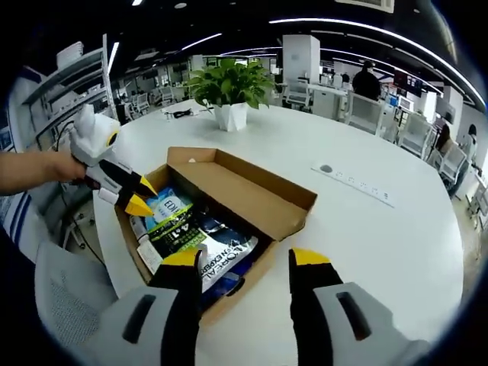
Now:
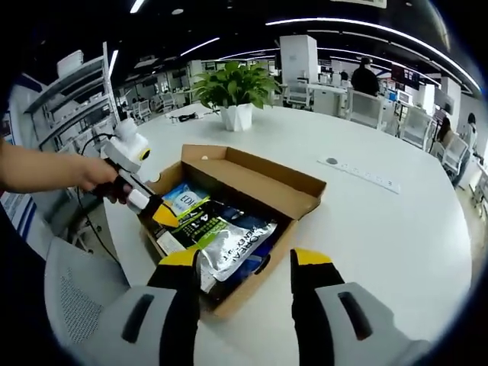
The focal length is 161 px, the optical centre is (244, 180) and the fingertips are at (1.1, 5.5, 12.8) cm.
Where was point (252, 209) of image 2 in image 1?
[233, 222]
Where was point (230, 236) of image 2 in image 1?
[208, 250]
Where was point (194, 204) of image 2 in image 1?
[176, 211]
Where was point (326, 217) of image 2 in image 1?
[315, 232]
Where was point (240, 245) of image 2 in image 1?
[216, 262]
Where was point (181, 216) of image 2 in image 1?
[162, 223]
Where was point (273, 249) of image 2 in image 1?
[251, 269]
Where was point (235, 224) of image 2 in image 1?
[213, 238]
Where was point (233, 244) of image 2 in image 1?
[210, 259]
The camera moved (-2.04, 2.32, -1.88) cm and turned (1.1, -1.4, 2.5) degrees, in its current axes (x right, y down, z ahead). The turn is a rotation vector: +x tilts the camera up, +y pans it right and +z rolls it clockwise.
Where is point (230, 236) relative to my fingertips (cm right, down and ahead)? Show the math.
Match in image 1: (208, 250)
Lens distortion: too large to triangulate
Depth ≈ 22.1 cm
Right of the camera ≈ -2.0 cm
Down from the camera ≈ 8.1 cm
Offset = (right, down, depth) − fingertips = (-2.0, 8.1, 22.1) − (1.1, 5.5, 12.8) = (-3.1, 2.6, 9.3) cm
Between the fingers? no
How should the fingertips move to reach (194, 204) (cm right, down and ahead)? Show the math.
Match in image 1: (176, 211)
Lens distortion: too large to triangulate
Depth ≈ 31.4 cm
Right of the camera ≈ -10.3 cm
Down from the camera ≈ 4.9 cm
Offset = (right, down, depth) − fingertips = (-10.3, 4.9, 31.4) − (1.1, 5.5, 12.8) = (-11.4, -0.6, 18.6) cm
Between the fingers? no
